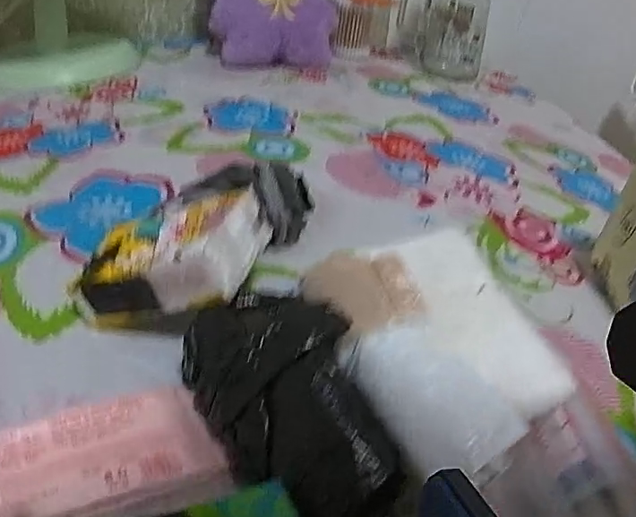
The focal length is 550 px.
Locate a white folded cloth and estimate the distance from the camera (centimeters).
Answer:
(452,333), 18.5 centimeters

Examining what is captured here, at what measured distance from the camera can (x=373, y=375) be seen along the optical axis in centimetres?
16.5

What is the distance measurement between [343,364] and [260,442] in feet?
0.117

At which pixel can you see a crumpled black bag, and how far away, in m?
(291, 405), 0.160 m

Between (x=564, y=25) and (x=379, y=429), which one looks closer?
(x=379, y=429)

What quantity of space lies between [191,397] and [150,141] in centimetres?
24.4

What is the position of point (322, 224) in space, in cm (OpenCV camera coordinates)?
(0.3, -1.9, 30.4)

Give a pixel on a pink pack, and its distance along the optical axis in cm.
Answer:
(103, 459), 15.4 cm

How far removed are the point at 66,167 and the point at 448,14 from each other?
1.492ft

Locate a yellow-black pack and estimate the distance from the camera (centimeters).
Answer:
[184,253], 18.7 centimeters

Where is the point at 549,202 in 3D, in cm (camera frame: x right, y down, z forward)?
(16.9, -4.2, 37.5)

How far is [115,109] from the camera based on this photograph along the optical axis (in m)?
0.423

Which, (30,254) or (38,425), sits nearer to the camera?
(38,425)

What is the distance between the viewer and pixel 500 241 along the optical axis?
31.8 cm

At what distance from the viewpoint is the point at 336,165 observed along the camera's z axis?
1.219 ft

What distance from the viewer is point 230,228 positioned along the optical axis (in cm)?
19.9

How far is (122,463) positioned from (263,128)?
30.5 centimetres

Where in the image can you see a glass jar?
(452, 20)

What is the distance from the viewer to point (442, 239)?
223mm

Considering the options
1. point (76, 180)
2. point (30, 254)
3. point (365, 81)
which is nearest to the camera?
point (30, 254)

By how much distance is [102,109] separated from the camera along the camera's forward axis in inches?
16.70

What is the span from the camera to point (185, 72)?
529mm
